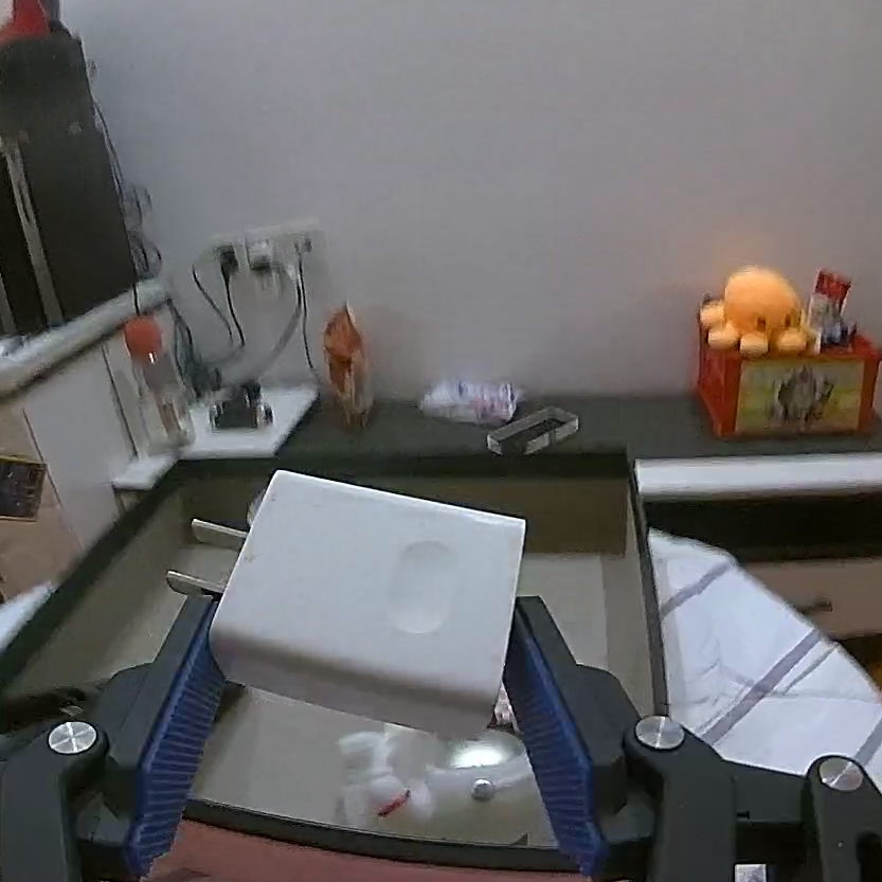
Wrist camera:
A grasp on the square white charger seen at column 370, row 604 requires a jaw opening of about five centimetres.
